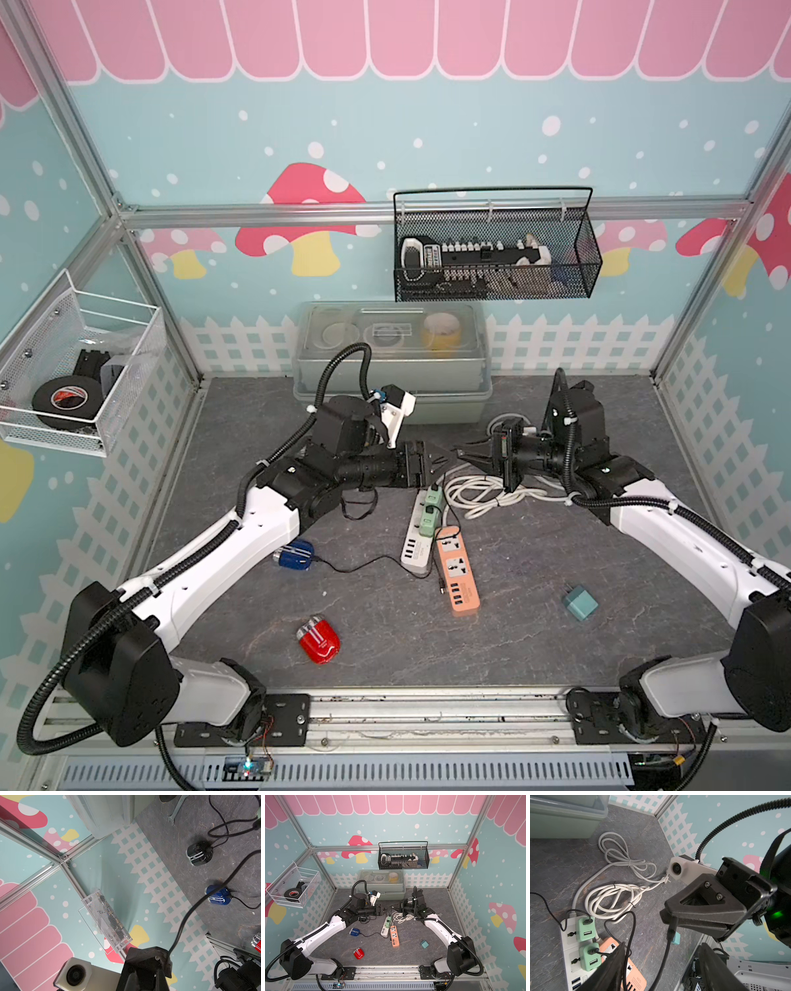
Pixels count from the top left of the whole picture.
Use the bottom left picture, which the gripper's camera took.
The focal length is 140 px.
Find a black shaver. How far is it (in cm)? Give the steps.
Location: (199, 853)
Endpoints: (195, 843), (205, 863)
Size in pixels = √((205 - 195)² + (863 - 843)²) = 22 px
Physical size ≈ 5.5 cm
Distance = focal length · physical size / size in pixels = 140 · 5.5 / 22 = 35.0 cm
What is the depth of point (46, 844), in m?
0.591
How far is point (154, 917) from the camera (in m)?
0.762
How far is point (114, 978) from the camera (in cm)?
19.5
